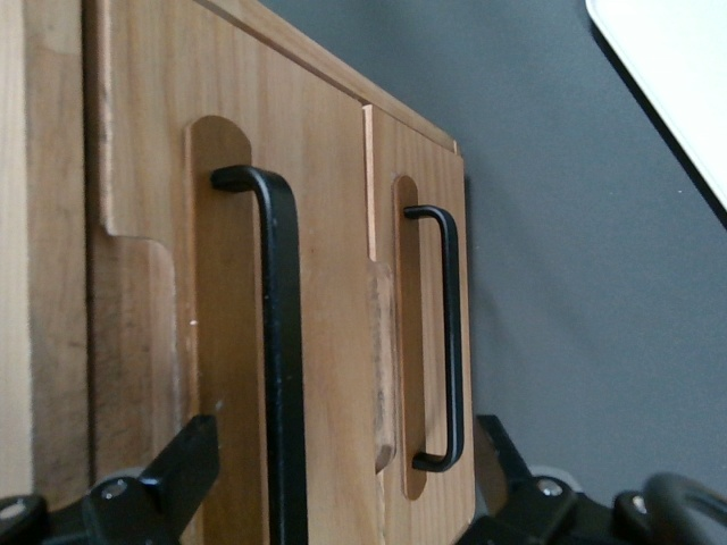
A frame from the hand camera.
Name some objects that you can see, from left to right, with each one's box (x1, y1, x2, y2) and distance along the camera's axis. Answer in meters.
wooden cabinet: [12, 0, 474, 545]; 0.150 m
white panel: [586, 0, 727, 208]; 0.308 m

